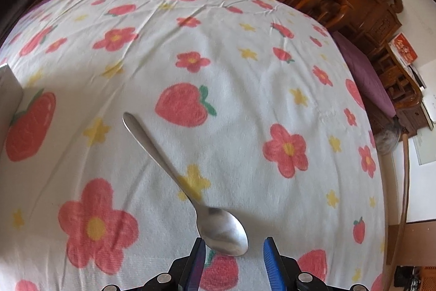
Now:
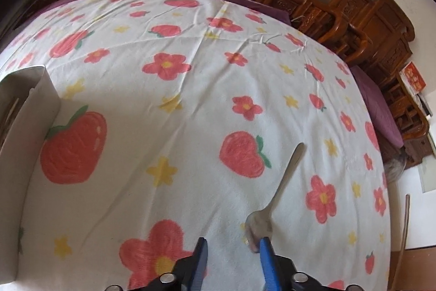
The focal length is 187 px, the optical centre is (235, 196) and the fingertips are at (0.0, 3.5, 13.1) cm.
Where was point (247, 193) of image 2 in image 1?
[184, 143]
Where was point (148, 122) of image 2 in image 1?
[89, 90]
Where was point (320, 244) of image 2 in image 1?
[286, 202]
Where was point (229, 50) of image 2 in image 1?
[182, 16]
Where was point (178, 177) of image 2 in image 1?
[110, 134]
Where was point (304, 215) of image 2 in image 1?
[261, 168]
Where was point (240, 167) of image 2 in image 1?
[177, 117]
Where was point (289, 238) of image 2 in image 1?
[241, 195]
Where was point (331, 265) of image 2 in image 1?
[304, 231]
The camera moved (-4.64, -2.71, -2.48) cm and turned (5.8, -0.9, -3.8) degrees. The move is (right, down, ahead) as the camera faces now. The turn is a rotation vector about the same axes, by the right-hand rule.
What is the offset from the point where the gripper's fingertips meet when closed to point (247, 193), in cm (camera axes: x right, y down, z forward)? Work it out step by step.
Same point in image 1: (184, 143)
Lens distortion: small
Without the rotation = (184, 143) rotated by (-5.8, 0.9, 3.8) degrees = (191, 160)
Shift in x = 191 − 247 = -56 px
Pixels from centre = 191 − 235 = -44 px
Depth = (focal length × move right − pixels from centre × move ahead) ÷ shift = (187 × (-4.64) − (-44) × (-2.48)) ÷ (-56) = (-867.68 − 109.12) ÷ (-56) = -976.8 ÷ (-56) = 17.4 cm
Right of the camera = (x − centre x) × depth ÷ focal length = (247 − 235) × 17.4 ÷ 187 = 1.1 cm
Down from the camera = (y − centre y) × depth ÷ focal length = (193 − 196) × 17.4 ÷ 187 = -0.3 cm
From the fingertips = (right, down, depth) − fingertips = (1.1, -0.3, 17.4) − (0.0, 3.5, 13.1) = (1.1, -3.8, 4.3) cm
Between the fingers? no
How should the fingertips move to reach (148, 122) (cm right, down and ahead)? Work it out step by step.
Same point in image 1: (89, 90)
Lens distortion: too large to triangulate
Depth by eye ≈ 14.9 cm
Right of the camera ≈ -8.0 cm
Down from the camera ≈ -6.8 cm
From the fingertips = (right, down, depth) − fingertips = (-8.0, -6.8, 14.9) − (0.0, 3.5, 13.1) = (-8.0, -10.3, 1.8) cm
Between the fingers? no
